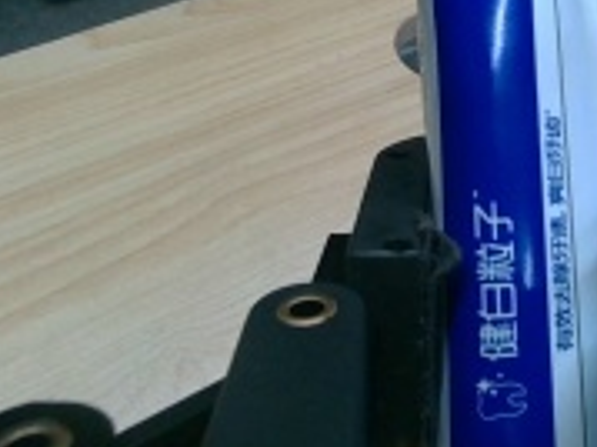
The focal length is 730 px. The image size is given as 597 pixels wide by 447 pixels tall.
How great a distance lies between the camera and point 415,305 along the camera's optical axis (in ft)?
0.256

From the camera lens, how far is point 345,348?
69 millimetres

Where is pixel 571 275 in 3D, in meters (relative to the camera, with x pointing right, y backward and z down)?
(0.031, -0.079, 0.006)

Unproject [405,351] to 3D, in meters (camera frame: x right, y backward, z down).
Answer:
(0.012, -0.080, 0.014)

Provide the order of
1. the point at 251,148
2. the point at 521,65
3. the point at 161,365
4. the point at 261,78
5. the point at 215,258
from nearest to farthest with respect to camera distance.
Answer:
the point at 521,65 → the point at 161,365 → the point at 215,258 → the point at 251,148 → the point at 261,78

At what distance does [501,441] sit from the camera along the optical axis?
0.264ft

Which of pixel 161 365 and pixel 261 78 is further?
pixel 261 78

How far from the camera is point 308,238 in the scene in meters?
0.292

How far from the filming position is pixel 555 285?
79 mm

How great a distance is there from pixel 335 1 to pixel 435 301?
0.306m

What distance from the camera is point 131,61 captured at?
0.344 m

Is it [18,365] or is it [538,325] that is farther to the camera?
[18,365]

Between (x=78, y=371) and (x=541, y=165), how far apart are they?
0.735 feet

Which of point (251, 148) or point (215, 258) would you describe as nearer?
point (215, 258)

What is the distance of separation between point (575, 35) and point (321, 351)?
45 mm

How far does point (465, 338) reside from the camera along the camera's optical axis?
0.268ft

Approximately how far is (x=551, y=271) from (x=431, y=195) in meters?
0.017

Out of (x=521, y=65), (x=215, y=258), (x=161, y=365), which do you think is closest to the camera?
(x=521, y=65)

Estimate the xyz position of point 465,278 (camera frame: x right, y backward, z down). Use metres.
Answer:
(0.019, -0.081, 0.006)

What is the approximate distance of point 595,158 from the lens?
0.080 meters

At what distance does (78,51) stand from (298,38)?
0.321 ft

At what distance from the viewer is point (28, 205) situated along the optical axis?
0.307m
